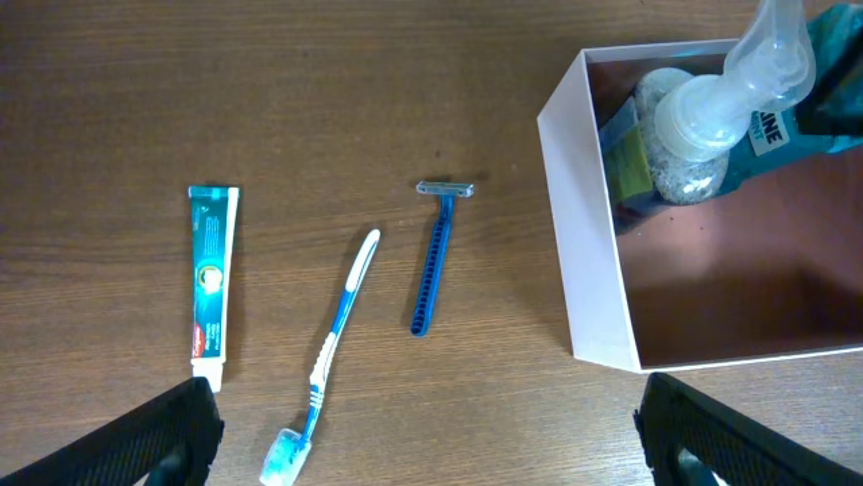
Vertically, in the tool's frame, how far is it from the tool tip's line to the toothbrush near [291, 446] (centimeters)?
down by 17.6
Is the toothpaste tube near [213, 201] further left than the gripper is?
yes
Please report the left/right offset of the toothbrush near [291, 446] from the gripper. [centimeters]
left by 9.3
Where's the blue razor near [448, 189] relative to the claw, left or right?
right
how far forward along the approach axis is the toothpaste tube near [213, 201] relative to the finger tips
[centimeters]
22.7
How far does the TCP still need to travel forward to reach the level of the blue razor near [448, 189] (centimeters)?
24.2
